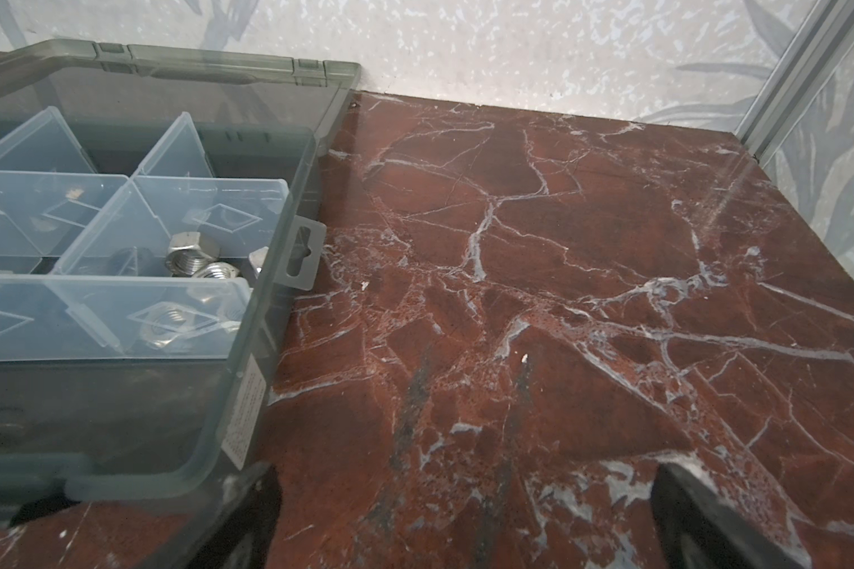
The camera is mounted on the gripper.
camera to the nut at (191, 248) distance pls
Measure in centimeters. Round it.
About 20 centimetres from the camera.
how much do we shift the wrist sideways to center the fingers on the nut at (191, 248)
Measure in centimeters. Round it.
I'd say 14 centimetres to the left.
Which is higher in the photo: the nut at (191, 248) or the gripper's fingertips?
The nut at (191, 248) is higher in the photo.
